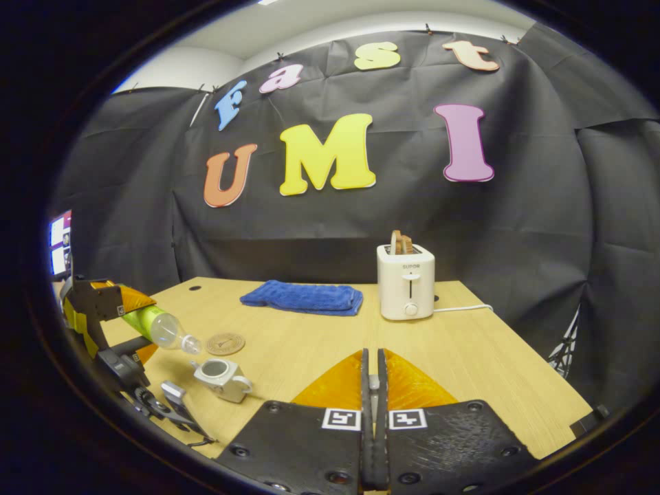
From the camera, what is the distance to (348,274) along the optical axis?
2.476 ft

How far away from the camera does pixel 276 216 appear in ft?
2.679

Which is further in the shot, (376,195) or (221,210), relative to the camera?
(221,210)

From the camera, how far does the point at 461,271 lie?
0.622 m

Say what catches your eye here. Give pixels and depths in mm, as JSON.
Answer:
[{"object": "wooden table", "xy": [318, 351], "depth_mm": 379}, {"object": "coaster", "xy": [225, 342], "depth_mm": 409}, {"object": "lidless teapot", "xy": [221, 378], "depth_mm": 214}]

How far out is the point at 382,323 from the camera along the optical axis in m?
0.468

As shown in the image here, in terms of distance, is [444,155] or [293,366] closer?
[293,366]

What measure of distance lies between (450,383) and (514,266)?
52.1 centimetres

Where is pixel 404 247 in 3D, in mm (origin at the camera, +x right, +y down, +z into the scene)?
(180, -4, 530)

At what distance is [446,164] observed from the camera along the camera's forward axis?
552 millimetres

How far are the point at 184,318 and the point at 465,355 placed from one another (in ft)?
2.325

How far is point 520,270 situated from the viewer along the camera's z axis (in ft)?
1.696

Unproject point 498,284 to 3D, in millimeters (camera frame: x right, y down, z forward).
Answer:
(525, 120, 560)

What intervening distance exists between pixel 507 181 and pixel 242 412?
2.770 ft

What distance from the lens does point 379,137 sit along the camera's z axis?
25.00 inches

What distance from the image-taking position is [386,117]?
619 mm

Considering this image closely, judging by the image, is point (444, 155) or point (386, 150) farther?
point (386, 150)

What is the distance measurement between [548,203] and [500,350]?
540mm
